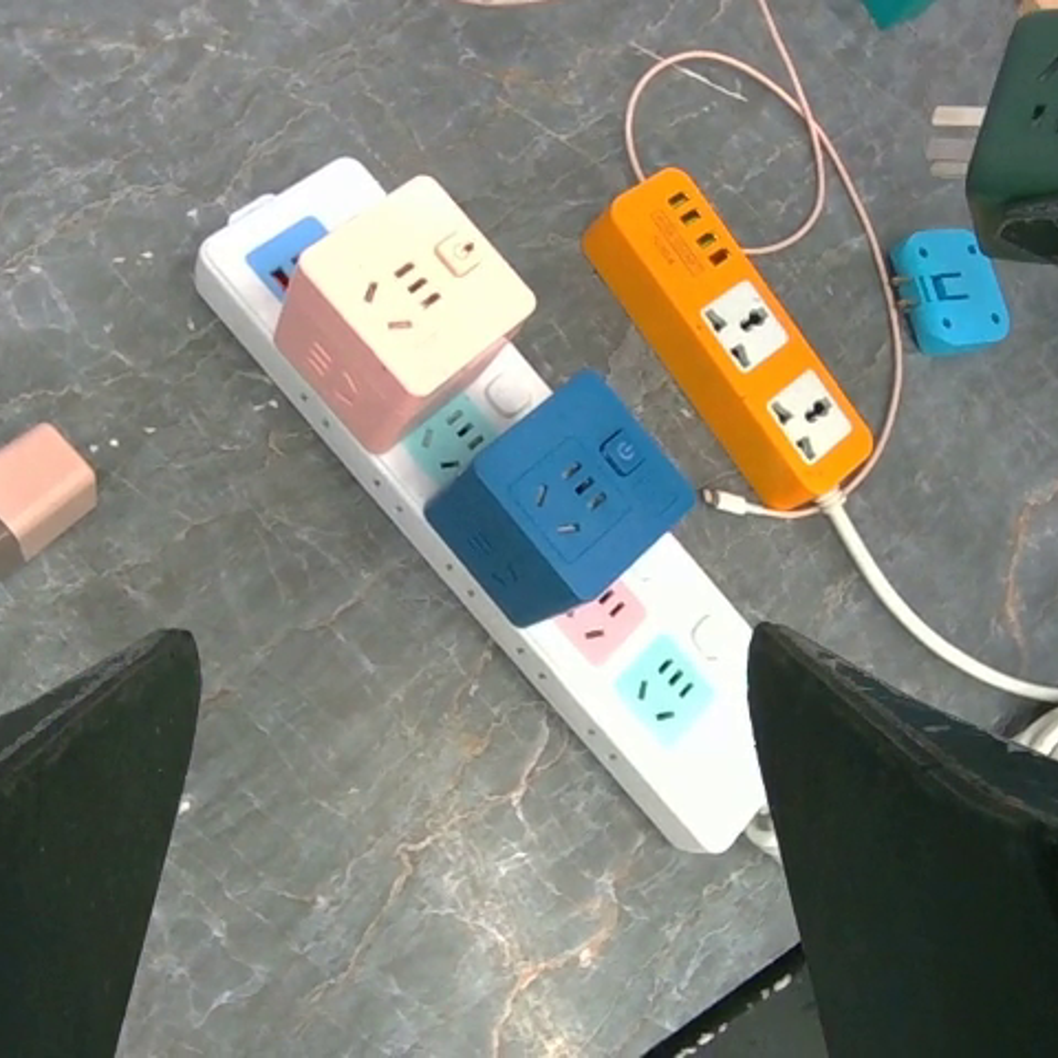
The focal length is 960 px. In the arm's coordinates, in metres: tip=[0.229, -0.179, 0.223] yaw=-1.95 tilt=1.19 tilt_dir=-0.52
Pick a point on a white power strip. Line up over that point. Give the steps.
White power strip: pixel (684, 765)
Where the gripper would land: (283, 740)
Error right in the picture ≈ 0.147 m
Error up in the picture ≈ -0.008 m
Picture right, in the arm's axes = (cos(yaw), sin(yaw)) = (cos(-1.95), sin(-1.95)) = (-0.370, -0.929)
Picture up, in the arm's axes = (-sin(yaw), cos(yaw)) = (0.929, -0.370)
Move = error right · picture right + error up · picture up = 0.147 · (-0.370, -0.929) + (-0.008) · (0.929, -0.370) = (-0.062, -0.134) m
New position = tip + move = (0.229, -0.179) + (-0.062, -0.134) = (0.167, -0.313) m
Distance to move = √((-0.062)² + (-0.134)²) = 0.148 m
Lined up to begin with (within 0.02 m)? 0.148 ≥ 0.02, so no
